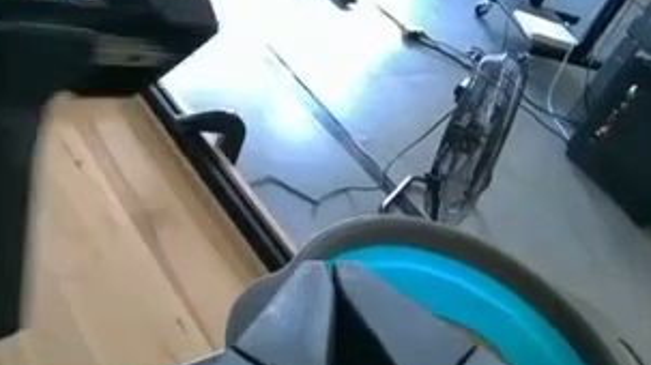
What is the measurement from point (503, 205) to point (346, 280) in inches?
98.88

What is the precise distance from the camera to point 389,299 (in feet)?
0.29

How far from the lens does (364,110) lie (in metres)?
2.70

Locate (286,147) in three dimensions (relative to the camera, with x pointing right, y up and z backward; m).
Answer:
(-0.134, 0.120, -2.331)

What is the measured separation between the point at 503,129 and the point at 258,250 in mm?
1625

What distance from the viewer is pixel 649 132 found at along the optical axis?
108.86 inches

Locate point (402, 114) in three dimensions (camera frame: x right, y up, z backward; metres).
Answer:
(0.301, 0.271, -2.793)

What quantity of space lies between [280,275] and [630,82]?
2806 millimetres

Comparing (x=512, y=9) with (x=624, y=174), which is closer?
(x=624, y=174)

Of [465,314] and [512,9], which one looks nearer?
[465,314]

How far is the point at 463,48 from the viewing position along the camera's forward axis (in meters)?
3.49

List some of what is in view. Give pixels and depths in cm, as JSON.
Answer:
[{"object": "bowl", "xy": [475, 297], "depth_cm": 42.3}]

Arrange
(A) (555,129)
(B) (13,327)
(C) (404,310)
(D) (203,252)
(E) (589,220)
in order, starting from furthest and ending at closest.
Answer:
(A) (555,129) > (E) (589,220) > (D) (203,252) > (B) (13,327) > (C) (404,310)

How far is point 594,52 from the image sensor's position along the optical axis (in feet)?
12.01

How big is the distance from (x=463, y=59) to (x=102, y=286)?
3.06 m

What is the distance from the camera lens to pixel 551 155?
2953 millimetres

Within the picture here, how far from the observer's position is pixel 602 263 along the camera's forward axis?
248.2 cm

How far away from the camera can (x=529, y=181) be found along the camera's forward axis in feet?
8.98
